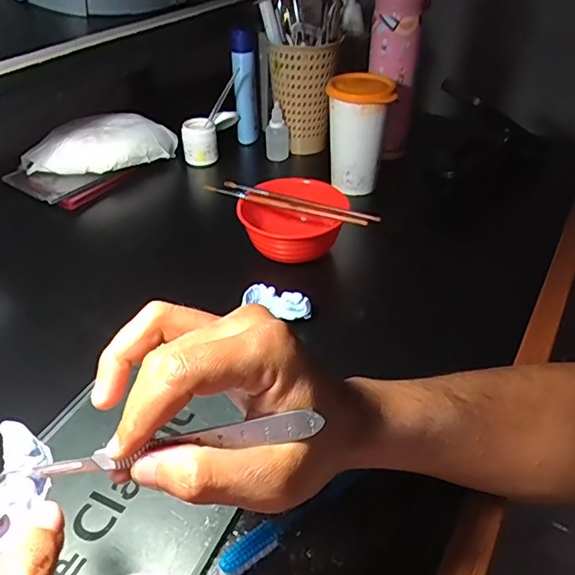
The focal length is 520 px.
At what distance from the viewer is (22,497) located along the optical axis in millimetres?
224

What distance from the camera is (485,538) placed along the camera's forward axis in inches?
12.10

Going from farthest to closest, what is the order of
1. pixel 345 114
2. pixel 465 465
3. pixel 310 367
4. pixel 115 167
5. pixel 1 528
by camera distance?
pixel 115 167, pixel 345 114, pixel 465 465, pixel 310 367, pixel 1 528

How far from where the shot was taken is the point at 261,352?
221 millimetres

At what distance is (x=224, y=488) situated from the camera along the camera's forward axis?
21.1 cm

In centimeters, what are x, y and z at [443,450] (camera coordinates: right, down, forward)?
(8.5, 8.9, 28.1)

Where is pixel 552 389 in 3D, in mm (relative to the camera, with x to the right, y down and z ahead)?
(160, 62, 308)

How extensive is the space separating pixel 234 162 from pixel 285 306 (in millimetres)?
354

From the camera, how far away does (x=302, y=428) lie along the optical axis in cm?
22.8

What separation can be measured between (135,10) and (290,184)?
0.900 feet

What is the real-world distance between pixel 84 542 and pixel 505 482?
0.250 metres

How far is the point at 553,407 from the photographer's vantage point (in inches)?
11.96

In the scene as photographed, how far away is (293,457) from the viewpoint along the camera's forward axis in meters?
0.224

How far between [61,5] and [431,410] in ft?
1.821

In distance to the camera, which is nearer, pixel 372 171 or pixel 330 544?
pixel 330 544

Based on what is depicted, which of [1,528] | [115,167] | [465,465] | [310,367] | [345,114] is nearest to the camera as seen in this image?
[1,528]

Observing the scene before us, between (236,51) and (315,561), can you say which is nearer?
(315,561)

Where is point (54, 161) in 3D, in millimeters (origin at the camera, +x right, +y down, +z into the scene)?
(-285, -154, 635)

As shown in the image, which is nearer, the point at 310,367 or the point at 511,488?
the point at 310,367

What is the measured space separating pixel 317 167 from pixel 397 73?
0.164 m

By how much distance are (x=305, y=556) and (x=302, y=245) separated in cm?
27.4

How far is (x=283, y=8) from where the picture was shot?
65.5 cm

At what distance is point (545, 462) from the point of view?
0.961 feet
